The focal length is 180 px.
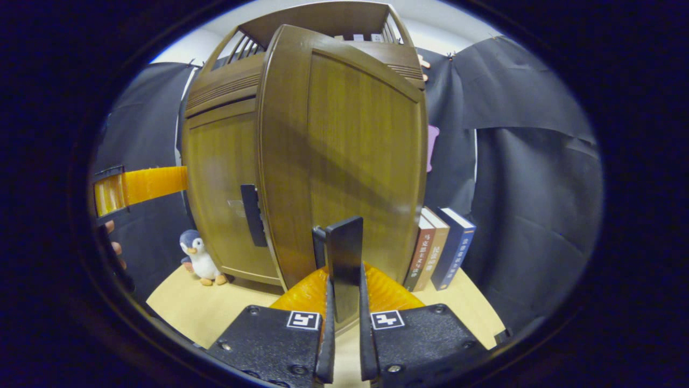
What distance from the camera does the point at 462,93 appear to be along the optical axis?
29.22 inches

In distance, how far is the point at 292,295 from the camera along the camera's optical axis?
3.52 inches

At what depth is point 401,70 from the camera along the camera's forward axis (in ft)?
0.77

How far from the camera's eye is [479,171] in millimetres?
792

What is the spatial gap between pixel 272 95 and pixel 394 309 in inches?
6.96

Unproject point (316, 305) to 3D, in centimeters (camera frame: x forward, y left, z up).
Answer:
(8.1, 1.7, -7.0)

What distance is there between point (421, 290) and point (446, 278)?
0.10 metres

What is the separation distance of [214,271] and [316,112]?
2.179ft

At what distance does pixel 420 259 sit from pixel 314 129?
45.5 cm

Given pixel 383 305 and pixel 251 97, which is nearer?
pixel 383 305

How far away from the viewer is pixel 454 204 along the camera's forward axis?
100.2cm

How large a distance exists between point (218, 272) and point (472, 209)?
137.5 centimetres

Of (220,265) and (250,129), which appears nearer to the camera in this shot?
(250,129)

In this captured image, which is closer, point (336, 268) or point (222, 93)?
point (336, 268)

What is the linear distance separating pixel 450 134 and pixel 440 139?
0.09 m

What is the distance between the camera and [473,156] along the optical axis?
0.87 metres

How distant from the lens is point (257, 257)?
1.269ft

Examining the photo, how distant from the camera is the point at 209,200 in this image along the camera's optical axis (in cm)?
32.5

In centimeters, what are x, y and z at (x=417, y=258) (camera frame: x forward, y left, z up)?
(42.3, -20.0, -19.1)

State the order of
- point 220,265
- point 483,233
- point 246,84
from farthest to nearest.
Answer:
point 483,233 → point 220,265 → point 246,84

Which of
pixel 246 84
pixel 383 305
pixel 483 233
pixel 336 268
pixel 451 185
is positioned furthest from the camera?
pixel 451 185

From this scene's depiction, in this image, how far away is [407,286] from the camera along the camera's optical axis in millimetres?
475

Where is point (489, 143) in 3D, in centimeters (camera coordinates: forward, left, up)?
(64.8, -77.0, 33.2)
